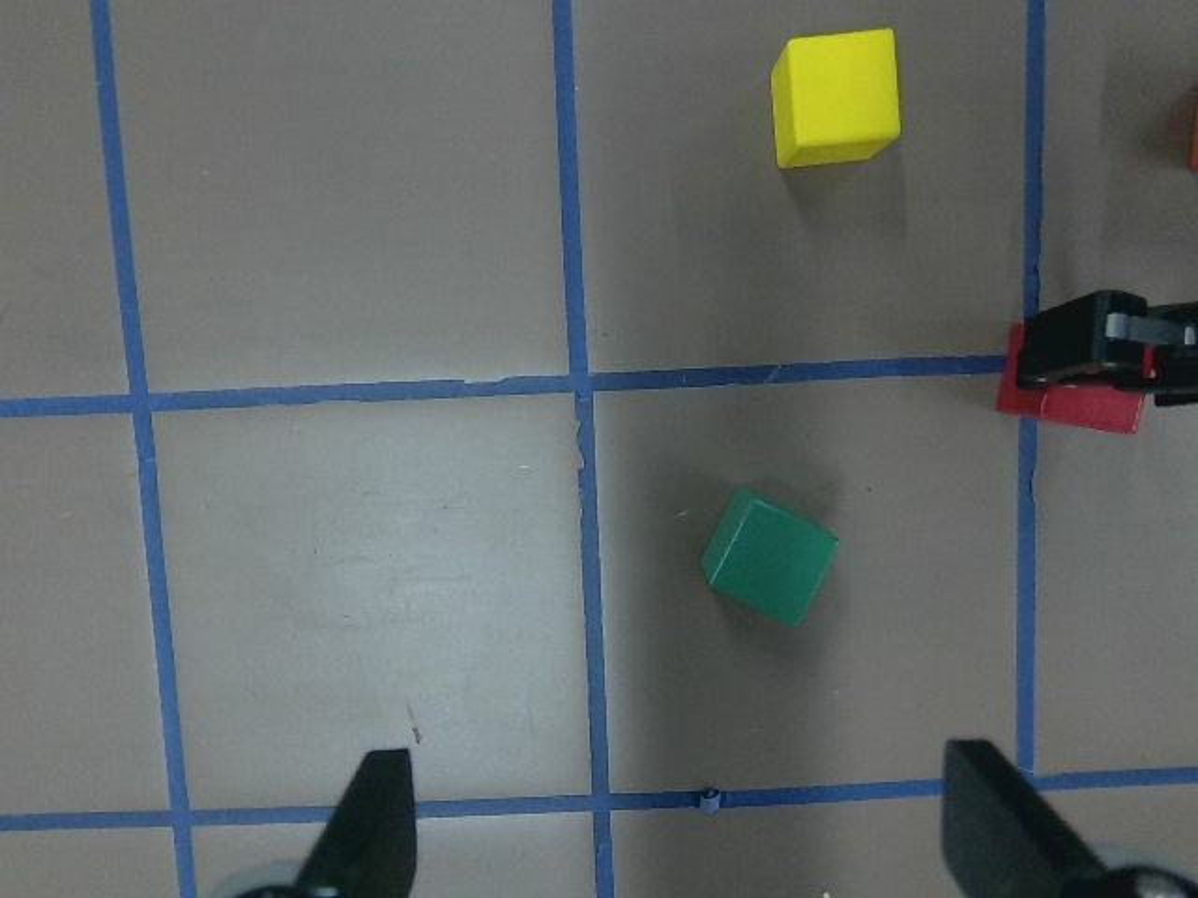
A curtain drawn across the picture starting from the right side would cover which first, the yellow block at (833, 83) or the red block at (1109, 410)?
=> the red block
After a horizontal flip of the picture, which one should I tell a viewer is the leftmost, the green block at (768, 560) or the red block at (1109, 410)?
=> the red block
